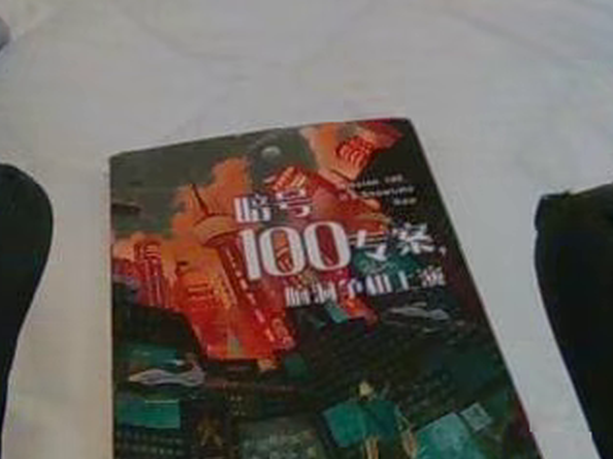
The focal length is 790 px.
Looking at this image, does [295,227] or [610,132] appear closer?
[295,227]

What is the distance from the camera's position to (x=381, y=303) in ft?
1.002

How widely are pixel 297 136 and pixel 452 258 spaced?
0.288 ft

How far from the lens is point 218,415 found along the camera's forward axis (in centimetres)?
27.3

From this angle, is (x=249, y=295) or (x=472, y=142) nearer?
(x=249, y=295)

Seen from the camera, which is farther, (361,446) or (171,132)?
(171,132)

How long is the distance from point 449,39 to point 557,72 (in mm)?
57

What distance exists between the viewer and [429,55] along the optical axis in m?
0.411

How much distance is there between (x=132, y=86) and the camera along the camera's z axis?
1.248 ft

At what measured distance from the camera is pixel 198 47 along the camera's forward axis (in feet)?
1.320

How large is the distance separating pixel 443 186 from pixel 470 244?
3.2 cm

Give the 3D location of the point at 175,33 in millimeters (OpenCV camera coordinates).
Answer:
(-70, -104, 408)

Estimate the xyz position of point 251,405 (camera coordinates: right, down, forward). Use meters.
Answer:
(-0.020, 0.061, 0.276)

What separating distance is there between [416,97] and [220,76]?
98 millimetres

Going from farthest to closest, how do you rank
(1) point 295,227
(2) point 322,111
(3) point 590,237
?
1. (2) point 322,111
2. (1) point 295,227
3. (3) point 590,237

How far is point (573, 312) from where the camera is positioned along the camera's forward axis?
3.75 inches

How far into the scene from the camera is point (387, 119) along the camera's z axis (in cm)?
36.6

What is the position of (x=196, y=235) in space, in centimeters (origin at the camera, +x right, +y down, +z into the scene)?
(-4.5, 0.3, 31.7)

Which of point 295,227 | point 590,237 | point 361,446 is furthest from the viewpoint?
point 295,227

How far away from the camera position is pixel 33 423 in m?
0.267

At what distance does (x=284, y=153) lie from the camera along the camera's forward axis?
34.7cm

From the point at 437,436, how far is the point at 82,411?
121mm

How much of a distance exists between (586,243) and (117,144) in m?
0.292
